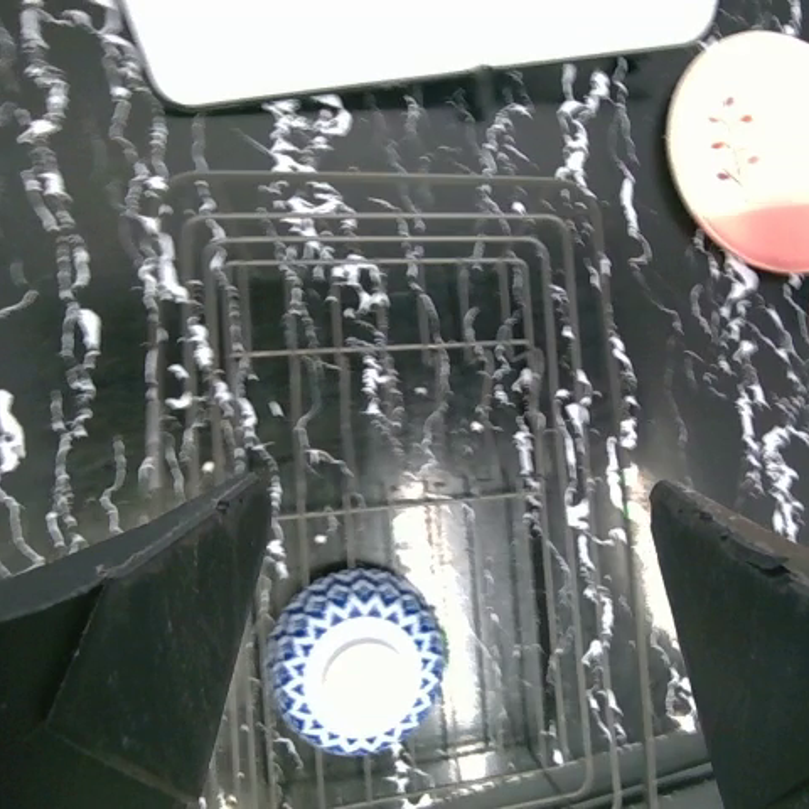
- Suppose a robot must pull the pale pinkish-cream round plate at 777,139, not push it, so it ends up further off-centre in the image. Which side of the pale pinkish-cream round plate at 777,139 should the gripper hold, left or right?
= right
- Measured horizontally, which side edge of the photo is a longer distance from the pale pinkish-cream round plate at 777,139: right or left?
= left
